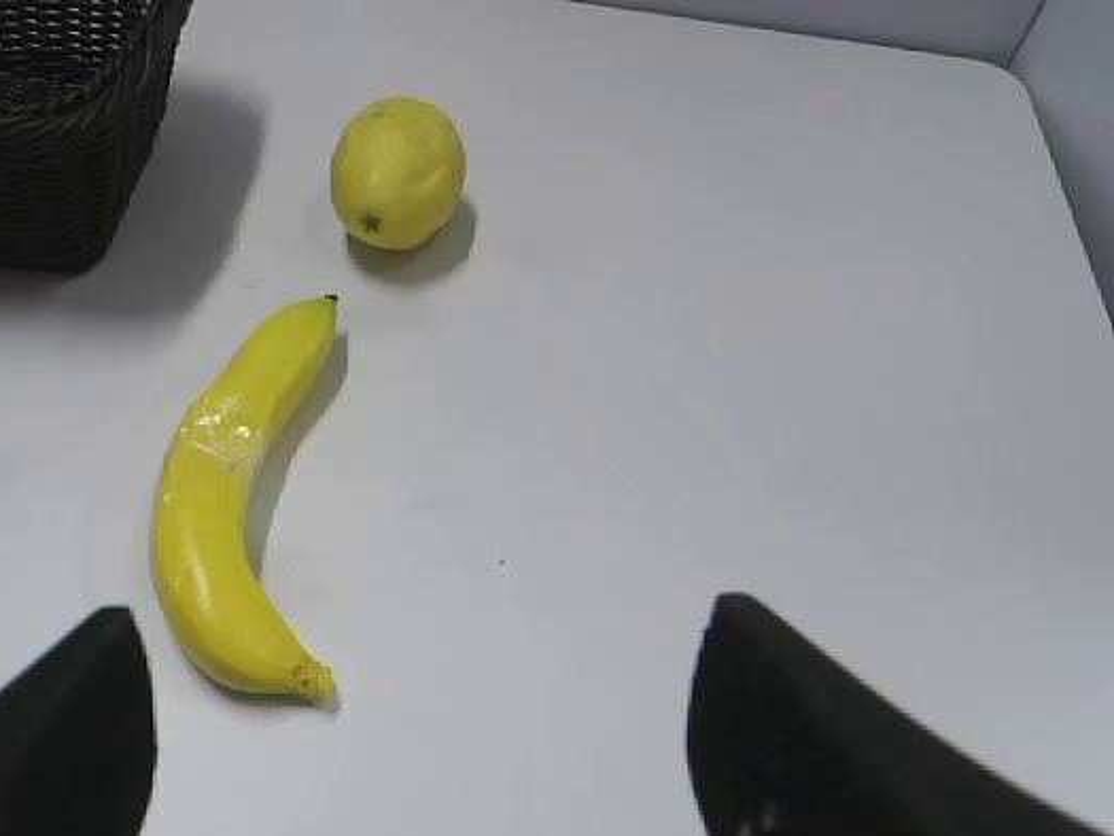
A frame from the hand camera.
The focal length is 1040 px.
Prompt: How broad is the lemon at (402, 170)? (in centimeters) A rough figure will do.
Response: roughly 6 centimeters

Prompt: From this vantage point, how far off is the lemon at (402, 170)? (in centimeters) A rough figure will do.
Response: roughly 45 centimeters

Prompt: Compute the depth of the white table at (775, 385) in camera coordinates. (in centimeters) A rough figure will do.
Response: roughly 44 centimeters

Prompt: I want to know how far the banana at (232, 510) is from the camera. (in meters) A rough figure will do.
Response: roughly 0.38 meters

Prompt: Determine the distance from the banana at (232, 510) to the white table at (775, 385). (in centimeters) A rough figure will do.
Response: roughly 23 centimeters

